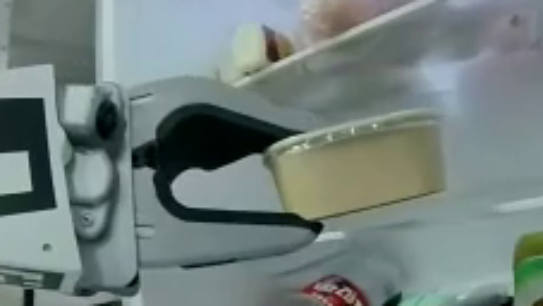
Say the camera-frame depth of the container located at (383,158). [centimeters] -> 19 cm
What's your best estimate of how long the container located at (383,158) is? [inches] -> 4 in
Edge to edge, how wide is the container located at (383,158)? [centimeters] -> 5 cm
